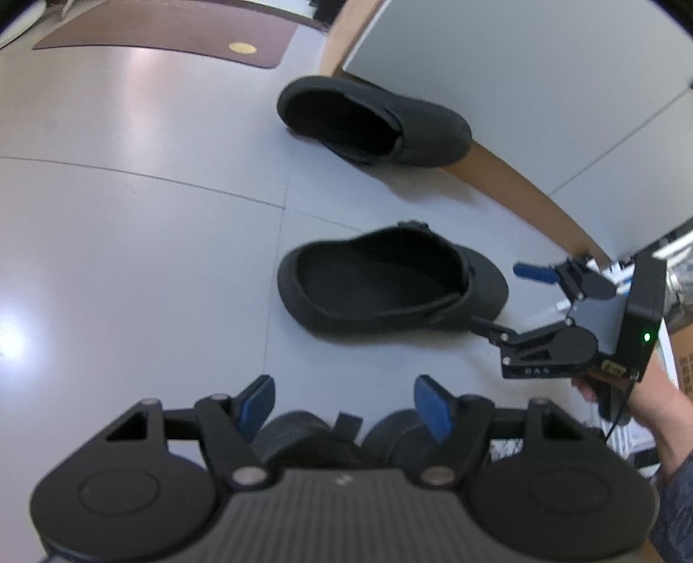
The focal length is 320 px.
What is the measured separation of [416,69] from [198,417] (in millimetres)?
470

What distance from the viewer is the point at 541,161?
46.5cm

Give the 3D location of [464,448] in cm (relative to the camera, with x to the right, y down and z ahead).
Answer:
(2.8, 3.4, 6.6)

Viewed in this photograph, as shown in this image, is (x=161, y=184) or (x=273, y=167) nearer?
(x=161, y=184)

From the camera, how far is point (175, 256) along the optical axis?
0.26 meters

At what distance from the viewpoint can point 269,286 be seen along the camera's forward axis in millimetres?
292

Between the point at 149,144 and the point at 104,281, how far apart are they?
178 millimetres

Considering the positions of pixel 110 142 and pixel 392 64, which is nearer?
pixel 110 142

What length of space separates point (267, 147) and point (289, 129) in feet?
0.19

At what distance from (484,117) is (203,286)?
465mm

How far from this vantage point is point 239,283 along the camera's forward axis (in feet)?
0.92

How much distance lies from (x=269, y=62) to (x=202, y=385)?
0.55 metres

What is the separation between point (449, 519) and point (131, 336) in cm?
25.9

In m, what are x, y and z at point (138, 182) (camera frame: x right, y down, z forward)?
(-0.215, -0.125, 0.265)

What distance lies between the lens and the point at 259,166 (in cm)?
34.3

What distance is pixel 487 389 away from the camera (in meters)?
0.37

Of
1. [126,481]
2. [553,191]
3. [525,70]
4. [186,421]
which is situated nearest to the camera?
[126,481]

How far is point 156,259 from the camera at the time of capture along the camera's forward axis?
250mm

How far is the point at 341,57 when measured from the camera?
34.6 cm

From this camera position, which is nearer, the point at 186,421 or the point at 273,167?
the point at 186,421

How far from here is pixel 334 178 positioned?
1.274 feet

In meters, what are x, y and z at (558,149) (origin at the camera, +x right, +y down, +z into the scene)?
(0.385, -0.276, 0.430)

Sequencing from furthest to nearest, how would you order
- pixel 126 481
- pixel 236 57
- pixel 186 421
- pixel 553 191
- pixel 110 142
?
pixel 553 191
pixel 236 57
pixel 110 142
pixel 186 421
pixel 126 481
